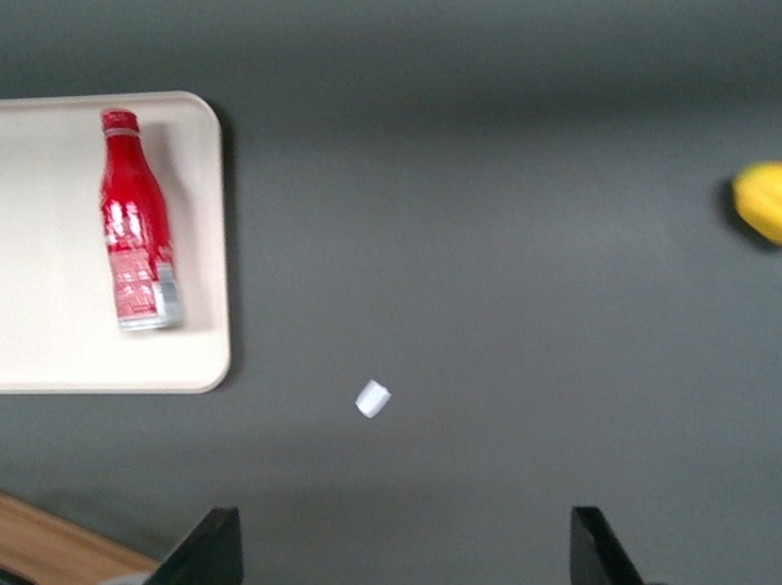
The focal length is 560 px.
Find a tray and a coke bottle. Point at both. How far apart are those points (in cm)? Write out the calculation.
Tray: at (41, 332), depth ≈ 53.1 cm
Coke bottle: at (139, 240), depth ≈ 48.3 cm
Offset in the image plane ≈ 14.4 cm
Depth offset = 53.1 − 48.3 = 4.8 cm
Straight-line distance = √(offset in the image plane² + depth offset²) = √(14.4² + 4.8²) = 15.2 cm
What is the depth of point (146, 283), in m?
0.486
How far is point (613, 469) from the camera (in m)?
0.502
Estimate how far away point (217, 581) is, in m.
0.126
